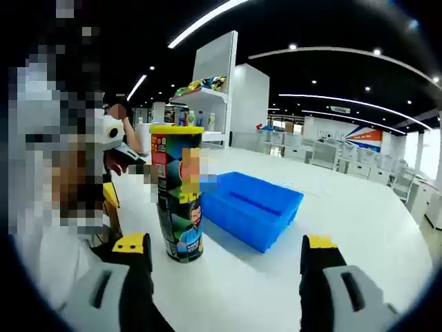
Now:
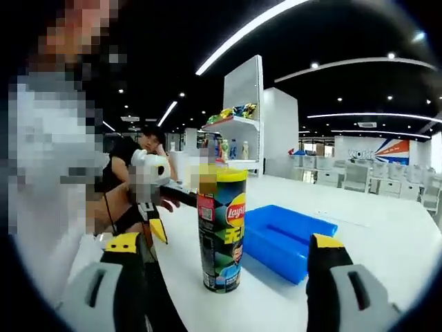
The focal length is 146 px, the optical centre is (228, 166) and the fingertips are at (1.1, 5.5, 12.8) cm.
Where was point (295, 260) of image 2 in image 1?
[262, 229]
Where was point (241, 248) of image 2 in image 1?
[199, 210]
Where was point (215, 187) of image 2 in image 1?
[167, 140]
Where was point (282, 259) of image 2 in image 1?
[247, 227]
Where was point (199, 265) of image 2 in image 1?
[158, 231]
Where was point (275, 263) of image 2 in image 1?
[240, 231]
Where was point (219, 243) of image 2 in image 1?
[174, 203]
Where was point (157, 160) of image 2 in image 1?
[112, 122]
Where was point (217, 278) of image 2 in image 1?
[177, 244]
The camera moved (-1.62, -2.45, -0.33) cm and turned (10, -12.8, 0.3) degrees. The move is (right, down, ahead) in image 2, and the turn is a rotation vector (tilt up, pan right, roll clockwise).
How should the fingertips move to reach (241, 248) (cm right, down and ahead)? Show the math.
Same point in image 1: (199, 210)
Lens distortion: too large to triangulate
Depth ≈ 18.4 cm
Right of the camera ≈ 1.8 cm
Down from the camera ≈ 11.7 cm
From the fingertips = (right, down, depth) − fingertips = (1.8, 11.7, 18.4) − (1.1, 5.5, 12.8) = (0.7, 6.2, 5.6) cm
Between the fingers? no
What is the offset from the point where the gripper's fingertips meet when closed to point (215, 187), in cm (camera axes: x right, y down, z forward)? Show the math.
Same point in image 1: (167, 140)
Lens distortion: too large to triangulate
Depth ≈ 16.0 cm
Right of the camera = (x − centre x) × depth / focal length = (215 − 228) × 16.0 / 146 = -1.4 cm
Down from the camera = (y − centre y) × depth / focal length = (187 − 166) × 16.0 / 146 = 2.3 cm
From the fingertips = (right, down, depth) − fingertips = (-1.4, 2.3, 16.0) − (1.1, 5.5, 12.8) = (-2.5, -3.2, 3.2) cm
Between the fingers? no
